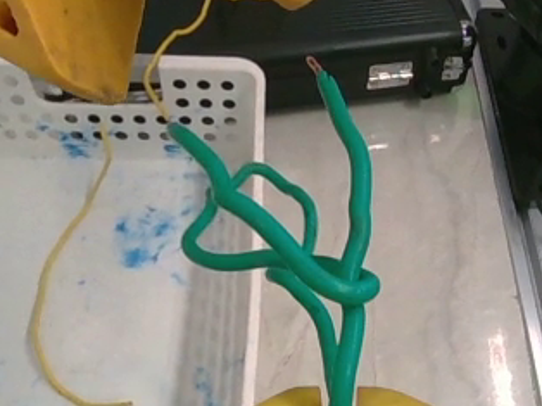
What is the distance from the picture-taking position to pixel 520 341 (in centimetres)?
39.5

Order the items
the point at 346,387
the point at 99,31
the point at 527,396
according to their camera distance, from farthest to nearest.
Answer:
the point at 527,396, the point at 99,31, the point at 346,387

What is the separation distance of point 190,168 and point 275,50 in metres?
0.099

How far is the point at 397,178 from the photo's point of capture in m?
0.466

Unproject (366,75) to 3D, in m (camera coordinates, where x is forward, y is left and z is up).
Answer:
(0.470, -0.068, 0.090)

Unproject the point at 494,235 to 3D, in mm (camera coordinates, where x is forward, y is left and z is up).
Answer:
(438, -148, -22)

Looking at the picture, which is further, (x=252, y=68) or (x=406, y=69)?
(x=406, y=69)

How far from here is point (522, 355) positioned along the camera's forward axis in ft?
1.284

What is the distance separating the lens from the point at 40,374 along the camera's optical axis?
39.3 cm

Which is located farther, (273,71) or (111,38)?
(273,71)

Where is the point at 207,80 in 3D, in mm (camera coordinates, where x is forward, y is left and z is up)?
(420, 38, 76)

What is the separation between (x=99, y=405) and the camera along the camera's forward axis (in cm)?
37.6

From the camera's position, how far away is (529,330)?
1.307 ft

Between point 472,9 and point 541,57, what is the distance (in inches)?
5.95

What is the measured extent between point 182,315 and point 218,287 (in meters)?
0.027

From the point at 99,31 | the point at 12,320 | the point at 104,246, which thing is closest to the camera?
the point at 99,31

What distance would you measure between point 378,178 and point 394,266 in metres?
0.069

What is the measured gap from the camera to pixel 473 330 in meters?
0.401

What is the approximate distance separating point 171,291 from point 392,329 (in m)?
0.135

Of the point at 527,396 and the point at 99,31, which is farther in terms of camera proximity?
the point at 527,396

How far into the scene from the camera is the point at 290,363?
0.392 meters

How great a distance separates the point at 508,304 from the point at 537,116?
0.146 m

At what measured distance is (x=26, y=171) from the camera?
0.475m
